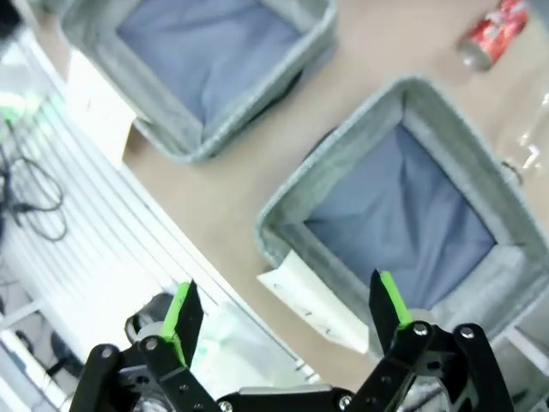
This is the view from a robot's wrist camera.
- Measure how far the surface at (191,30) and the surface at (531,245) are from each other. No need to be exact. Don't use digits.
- four hundred eighty-seven millimetres
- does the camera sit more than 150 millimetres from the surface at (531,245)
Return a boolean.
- true
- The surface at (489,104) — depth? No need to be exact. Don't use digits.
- three hundred twenty-four millimetres
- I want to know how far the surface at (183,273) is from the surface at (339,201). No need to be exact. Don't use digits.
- three hundred thirty-five millimetres
